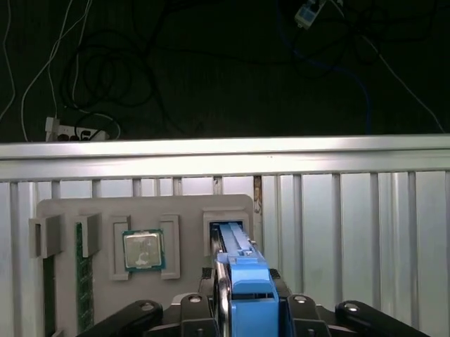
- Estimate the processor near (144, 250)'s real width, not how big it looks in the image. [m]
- roughly 0.036 metres
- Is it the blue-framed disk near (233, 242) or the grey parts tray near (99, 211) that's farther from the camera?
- the grey parts tray
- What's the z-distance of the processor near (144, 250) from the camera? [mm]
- roughly 252 millimetres
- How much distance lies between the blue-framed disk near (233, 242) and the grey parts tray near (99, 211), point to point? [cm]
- roughly 15.0 centimetres
